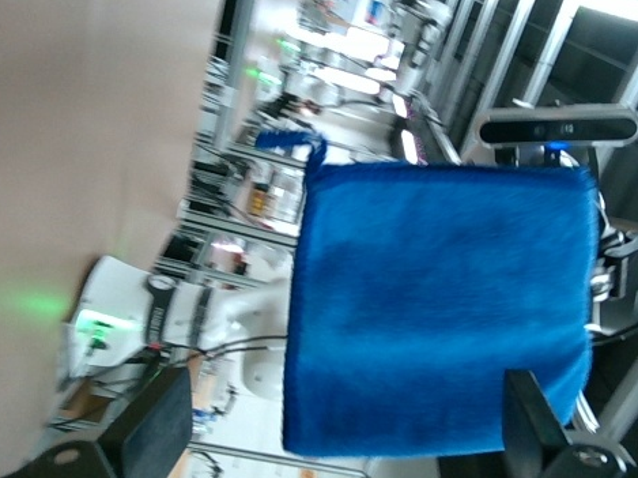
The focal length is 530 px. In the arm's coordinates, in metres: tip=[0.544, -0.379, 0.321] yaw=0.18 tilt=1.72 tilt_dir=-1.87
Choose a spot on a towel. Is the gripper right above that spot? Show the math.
Towel: at (437, 303)
Where the gripper would land: left of the image
Gap right in the image ≈ 0.015 m
Gap up in the image ≈ -0.034 m
Image right, in the arm's axes = (cos(yaw), sin(yaw)) = (cos(0.18), sin(0.18)) = (0.984, 0.179)
Image up, in the arm's axes = (-sin(yaw), cos(yaw)) = (-0.179, 0.984)
Move = gap right * image right + gap up * image up = 0.015 * (0.984, 0.179) + (-0.034) * (-0.179, 0.984) = (0.021, -0.031) m
New position = tip + move = (0.544, -0.379) + (0.021, -0.031) = (0.565, -0.410) m
Distance to move = sqrt(0.021^2 + (-0.031)^2) = 0.037 m
Lined up (within 0.02 m)? 0.037 >= 0.02, so no
